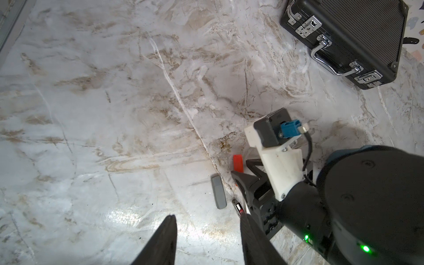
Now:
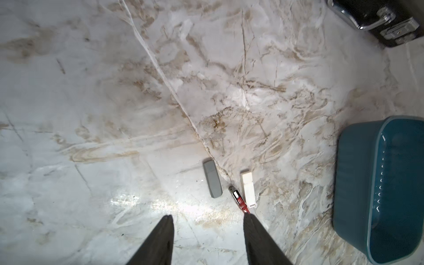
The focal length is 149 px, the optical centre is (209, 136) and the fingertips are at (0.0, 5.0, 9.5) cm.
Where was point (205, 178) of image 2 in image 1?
[213, 191]
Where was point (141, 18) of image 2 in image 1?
[170, 64]
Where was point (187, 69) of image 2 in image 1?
[202, 102]
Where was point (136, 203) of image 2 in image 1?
[154, 209]
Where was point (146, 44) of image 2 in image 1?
[172, 82]
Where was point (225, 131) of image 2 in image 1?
[230, 151]
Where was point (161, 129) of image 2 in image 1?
[179, 148]
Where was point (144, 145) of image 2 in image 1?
[164, 160]
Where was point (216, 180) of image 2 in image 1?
[222, 194]
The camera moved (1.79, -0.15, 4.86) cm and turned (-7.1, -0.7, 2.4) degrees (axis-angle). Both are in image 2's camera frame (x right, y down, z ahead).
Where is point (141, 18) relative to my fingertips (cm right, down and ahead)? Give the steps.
In image 1: (170, 64)
Lens distortion: small
Corrected for the turn = (170, 64) rotated by (7.1, 0.7, -2.4) degrees = (166, 42)
Disparity in x = 166 - 141 = 25 px
Pixels from centre = 166 - 209 = -43 px
Depth = (focal length · move right - pixels from centre · move ahead) / disparity = (149 · 1.79 - (-43) · 4.86) / 25 = (266.71 - (-208.98)) / 25 = 475.69 / 25 = 19.0 cm
Right of the camera ≈ -8.8 cm
Down from the camera ≈ -14.1 cm
Offset = (right, down, depth) - fingertips = (-8.8, -14.1, 19.0) - (0.0, 5.0, 9.5) = (-8.8, -19.1, 9.5) cm
Is that point where the fingertips would close? no
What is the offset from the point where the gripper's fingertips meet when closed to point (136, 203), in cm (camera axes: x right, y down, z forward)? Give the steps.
In image 1: (154, 209)
Lens distortion: small
Corrected for the turn = (154, 209) rotated by (7.1, 0.7, -2.4) degrees = (161, 189)
Disparity in x = 161 - 136 = 25 px
Pixels from centre = 161 - 209 = -48 px
Depth = (focal length · move right - pixels from centre · move ahead) / disparity = (149 · 1.79 - (-48) · 4.86) / 25 = (266.71 - (-233.28)) / 25 = 499.99 / 25 = 20.0 cm
Right of the camera ≈ -9.9 cm
Down from the camera ≈ 8.4 cm
Offset = (right, down, depth) - fingertips = (-9.9, 8.4, 20.0) - (0.0, 5.0, 9.5) = (-9.9, 3.4, 10.5) cm
Is that point where the fingertips would close? no
